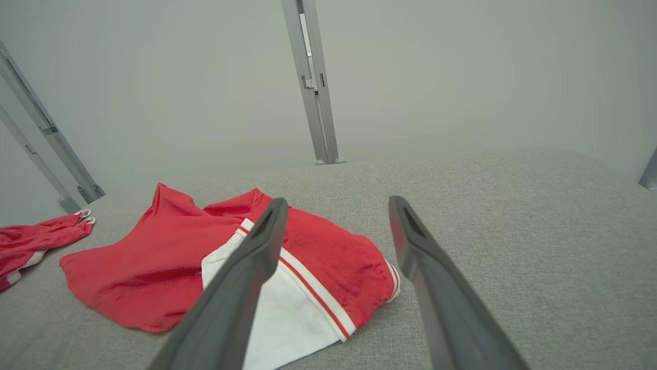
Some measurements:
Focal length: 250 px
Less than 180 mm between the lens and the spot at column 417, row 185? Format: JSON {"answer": false}
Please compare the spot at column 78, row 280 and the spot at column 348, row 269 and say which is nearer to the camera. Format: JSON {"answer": "spot at column 348, row 269"}
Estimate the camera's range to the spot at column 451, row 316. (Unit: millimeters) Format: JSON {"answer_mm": 63}
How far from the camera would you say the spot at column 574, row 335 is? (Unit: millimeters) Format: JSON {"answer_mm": 189}
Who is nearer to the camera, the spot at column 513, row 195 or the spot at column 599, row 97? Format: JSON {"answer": "spot at column 513, row 195"}
